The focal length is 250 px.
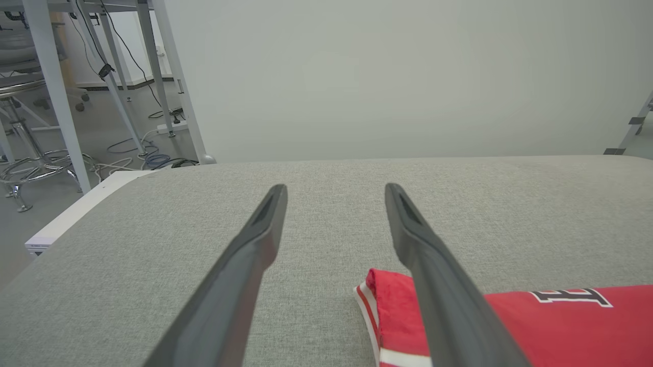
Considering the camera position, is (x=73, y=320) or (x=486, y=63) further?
(x=486, y=63)

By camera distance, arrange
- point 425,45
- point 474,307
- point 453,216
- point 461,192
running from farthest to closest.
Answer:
point 425,45 > point 461,192 > point 453,216 > point 474,307

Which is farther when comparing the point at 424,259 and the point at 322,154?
the point at 322,154

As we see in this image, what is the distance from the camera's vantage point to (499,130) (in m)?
0.65

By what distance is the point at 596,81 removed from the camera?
0.57m

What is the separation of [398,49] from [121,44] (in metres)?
2.90

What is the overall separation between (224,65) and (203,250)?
1.611 ft

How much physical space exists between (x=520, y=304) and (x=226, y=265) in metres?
0.24

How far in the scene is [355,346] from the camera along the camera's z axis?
0.19 m

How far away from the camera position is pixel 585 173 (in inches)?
15.95

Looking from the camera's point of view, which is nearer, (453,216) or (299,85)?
(453,216)

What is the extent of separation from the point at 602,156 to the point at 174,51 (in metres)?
0.98

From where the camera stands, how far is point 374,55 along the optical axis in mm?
571

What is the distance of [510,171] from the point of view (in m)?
0.41

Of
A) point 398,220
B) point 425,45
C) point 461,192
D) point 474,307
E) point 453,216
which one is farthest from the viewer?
point 425,45

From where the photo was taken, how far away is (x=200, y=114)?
670 millimetres

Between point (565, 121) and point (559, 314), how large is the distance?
670 millimetres

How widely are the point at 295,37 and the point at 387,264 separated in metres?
0.52

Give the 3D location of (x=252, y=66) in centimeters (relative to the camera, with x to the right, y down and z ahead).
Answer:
(-17.8, -26.3, 59.5)

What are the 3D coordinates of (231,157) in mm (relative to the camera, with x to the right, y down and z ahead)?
(-283, -52, 737)

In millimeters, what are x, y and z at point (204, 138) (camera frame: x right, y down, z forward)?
(-352, -104, 710)

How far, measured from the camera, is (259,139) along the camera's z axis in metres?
0.70

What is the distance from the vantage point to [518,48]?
0.55 metres
